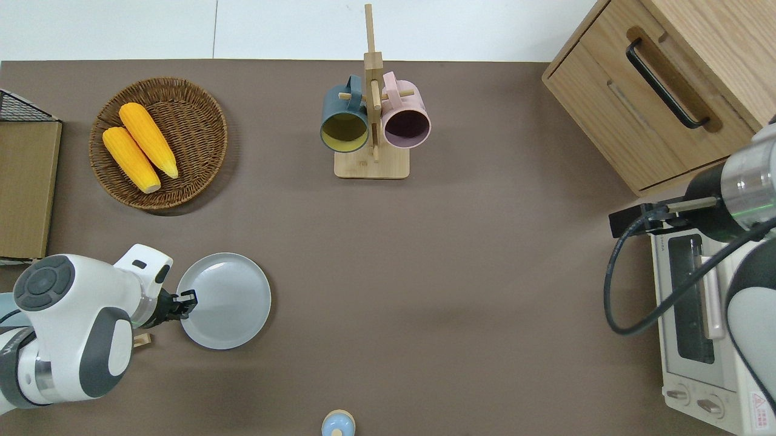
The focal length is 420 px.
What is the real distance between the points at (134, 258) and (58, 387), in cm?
20.9
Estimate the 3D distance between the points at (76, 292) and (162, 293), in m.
0.201
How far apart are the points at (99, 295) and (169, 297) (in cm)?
18.7
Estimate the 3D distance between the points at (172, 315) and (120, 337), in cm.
20.5
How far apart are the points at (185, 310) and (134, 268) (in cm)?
16.2
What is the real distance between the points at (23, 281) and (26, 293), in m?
0.017
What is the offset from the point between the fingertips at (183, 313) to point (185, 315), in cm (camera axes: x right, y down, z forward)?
0.9, 0.0, -1.5
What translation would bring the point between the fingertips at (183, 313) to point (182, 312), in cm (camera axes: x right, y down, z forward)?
1.7, -1.3, -4.0
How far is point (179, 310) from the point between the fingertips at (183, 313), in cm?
5.3
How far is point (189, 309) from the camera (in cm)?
77.0
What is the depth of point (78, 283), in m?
0.497
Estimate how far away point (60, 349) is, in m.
0.484
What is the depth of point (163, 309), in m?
0.683
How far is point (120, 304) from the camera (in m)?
0.565
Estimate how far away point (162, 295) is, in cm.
68.4
